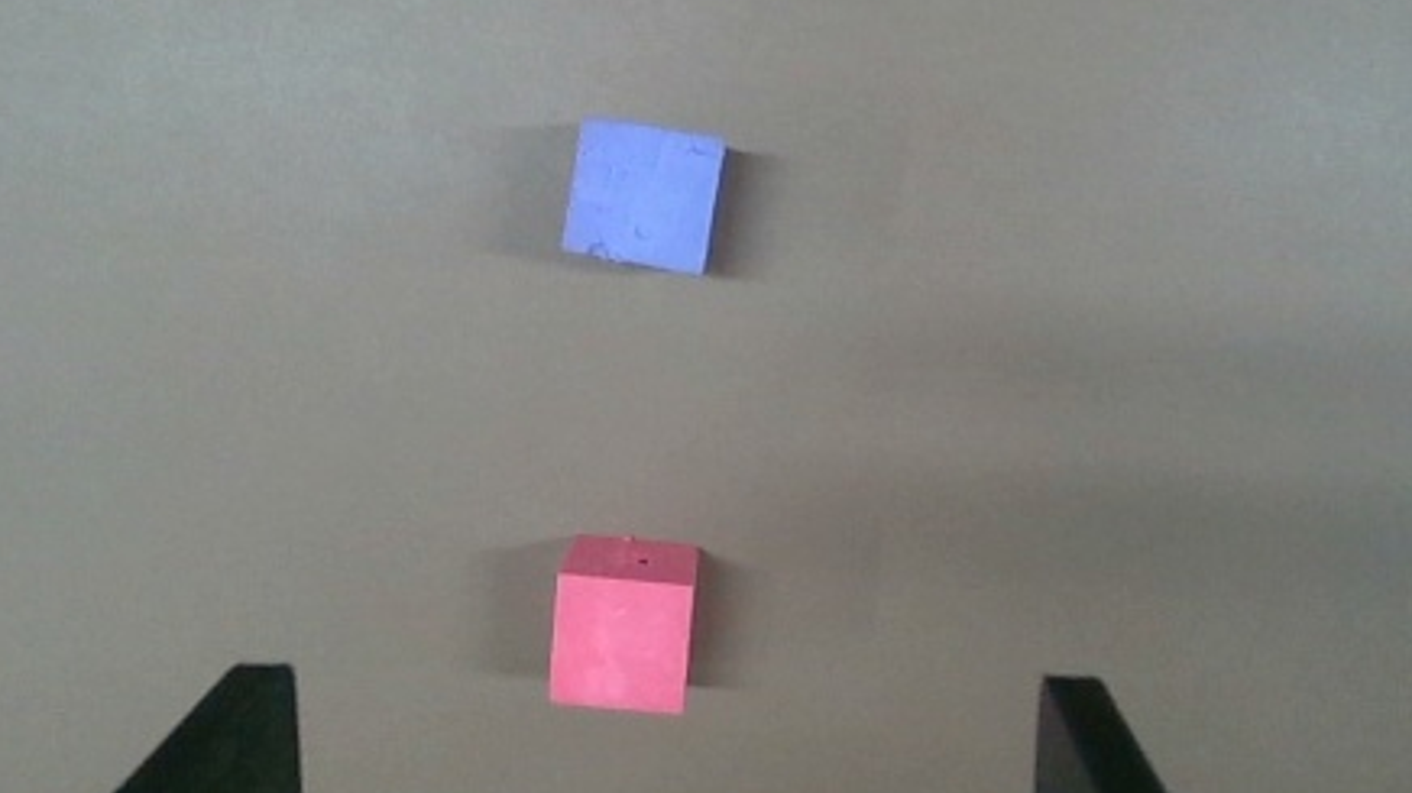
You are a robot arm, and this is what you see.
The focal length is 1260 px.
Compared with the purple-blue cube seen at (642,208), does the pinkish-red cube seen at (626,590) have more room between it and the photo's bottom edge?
no
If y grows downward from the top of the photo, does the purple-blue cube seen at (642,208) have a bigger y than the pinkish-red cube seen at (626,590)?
no
